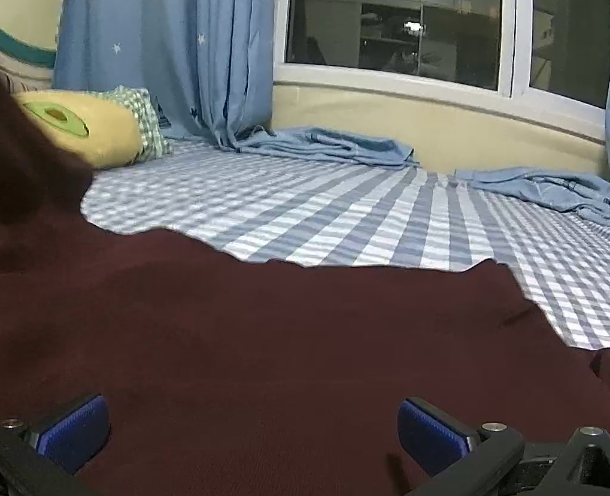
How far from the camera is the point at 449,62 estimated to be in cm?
142.5

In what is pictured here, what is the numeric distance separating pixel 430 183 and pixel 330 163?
29.9 cm

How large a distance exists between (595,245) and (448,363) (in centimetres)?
71.1

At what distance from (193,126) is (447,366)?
1.437 meters

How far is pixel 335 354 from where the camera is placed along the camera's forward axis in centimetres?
23.0

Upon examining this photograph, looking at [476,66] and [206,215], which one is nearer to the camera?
[206,215]

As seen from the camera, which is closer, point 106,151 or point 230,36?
point 106,151

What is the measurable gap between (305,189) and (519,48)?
1068 mm

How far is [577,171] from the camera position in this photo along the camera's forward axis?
4.140 feet

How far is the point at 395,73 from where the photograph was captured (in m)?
1.465

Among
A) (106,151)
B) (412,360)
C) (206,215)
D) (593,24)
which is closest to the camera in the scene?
(412,360)

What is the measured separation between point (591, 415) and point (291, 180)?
31.02 inches

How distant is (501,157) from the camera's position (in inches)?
53.22

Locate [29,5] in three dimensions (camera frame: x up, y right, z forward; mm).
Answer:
(995, -1034, 1325)

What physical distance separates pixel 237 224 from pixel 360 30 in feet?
4.058

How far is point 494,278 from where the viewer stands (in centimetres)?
33.8

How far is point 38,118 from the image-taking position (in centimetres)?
71.3

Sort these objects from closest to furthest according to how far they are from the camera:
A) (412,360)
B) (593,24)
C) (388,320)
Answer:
(412,360), (388,320), (593,24)

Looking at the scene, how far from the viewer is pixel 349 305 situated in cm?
28.9

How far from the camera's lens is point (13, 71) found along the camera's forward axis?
1336mm

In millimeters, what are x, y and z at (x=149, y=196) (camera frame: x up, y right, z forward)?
(83, -238, 665)

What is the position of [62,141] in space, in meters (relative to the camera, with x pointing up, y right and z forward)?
(0.211, -0.447, 0.738)

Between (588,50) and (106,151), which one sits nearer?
(106,151)
